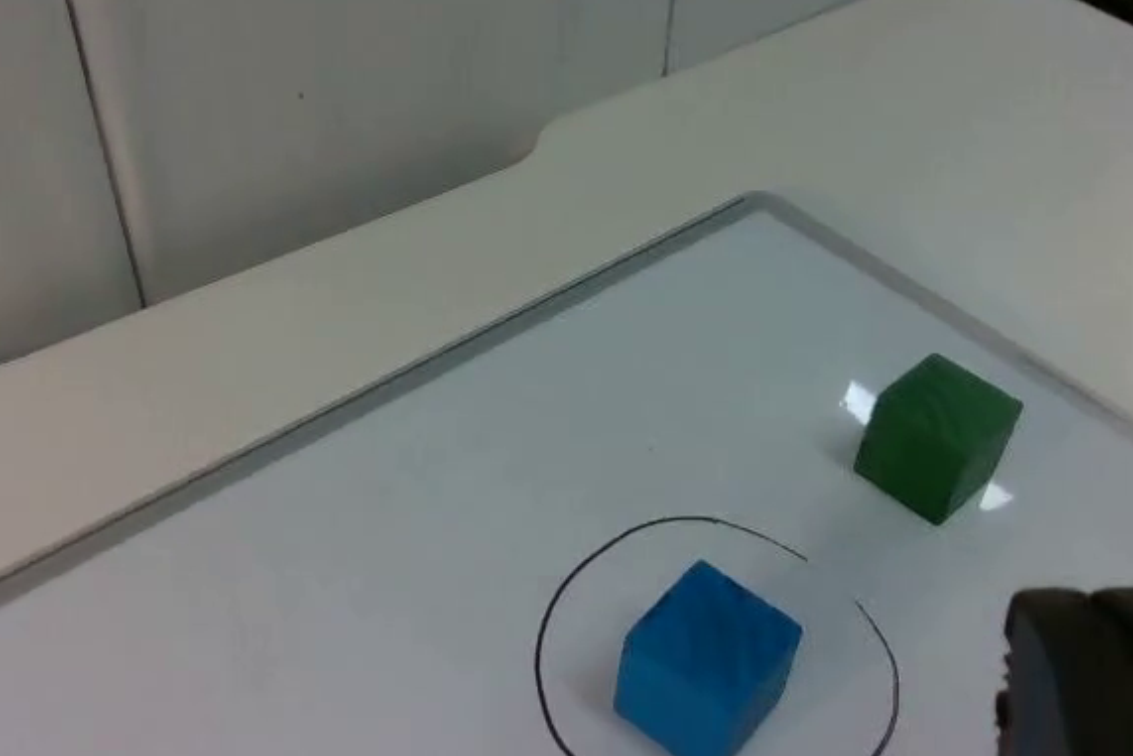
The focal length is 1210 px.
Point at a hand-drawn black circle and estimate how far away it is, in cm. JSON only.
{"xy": [665, 520], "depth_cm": 55.9}
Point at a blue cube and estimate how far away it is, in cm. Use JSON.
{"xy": [705, 667], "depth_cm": 44.3}
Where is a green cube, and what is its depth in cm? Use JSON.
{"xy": [939, 431], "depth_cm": 54.6}
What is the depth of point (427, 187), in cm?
79.1
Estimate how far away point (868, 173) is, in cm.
80.4
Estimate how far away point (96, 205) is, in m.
0.635
